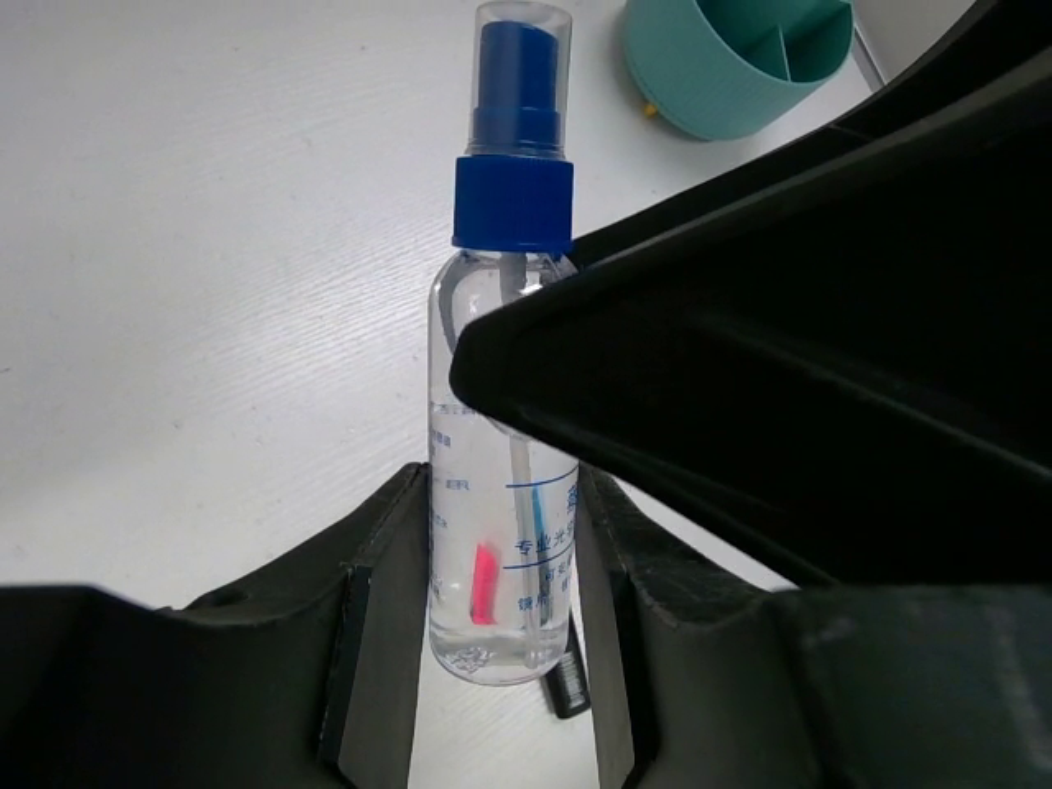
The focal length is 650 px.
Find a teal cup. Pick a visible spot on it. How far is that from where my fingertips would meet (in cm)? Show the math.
Where the fingertips would meet: pixel (505, 474), depth ≈ 14.9 cm
Teal cup: pixel (720, 66), depth ≈ 41.0 cm
Ahead = object depth − fingertip depth = 41.0 − 14.9 = 26.1 cm
Right of the fingertips ≈ 12.8 cm
Down from the fingertips ≈ -23.3 cm
Straight-line distance = √(ahead² + right² + down²) = √(26.1² + 12.8² + (-23.3)²) = 37.3 cm
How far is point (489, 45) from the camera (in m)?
0.11
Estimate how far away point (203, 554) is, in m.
0.33
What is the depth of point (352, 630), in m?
0.08
